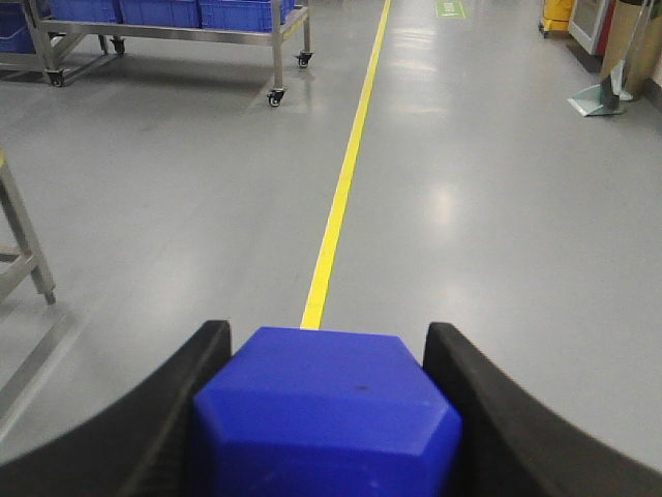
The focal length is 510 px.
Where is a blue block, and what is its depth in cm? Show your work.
Location: (311, 413)
Edge pixels: (193, 412), (456, 412)
Size in the image = 456 - 193 = 263 px
Physical size ≈ 4.7 cm
Depth = focal length · physical size / size in the image = 510 · 4.7 / 263 = 9.1 cm
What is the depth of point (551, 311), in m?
1.589
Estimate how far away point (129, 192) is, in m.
2.131
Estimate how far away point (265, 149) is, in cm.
246.2
